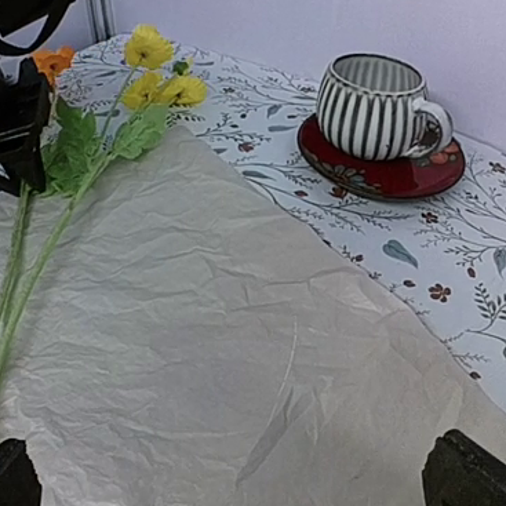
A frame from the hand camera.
- To tow the cream mug toward the nearer side edge of the picture, do you pull it right?
- yes
- Would a small move of the gripper to the camera's left take it farther from the cream mug?
- yes
- Suppose the red saucer at (399, 178) moved straight down the image without any sideways drift. Would it end up in the right half of the frame?
- yes
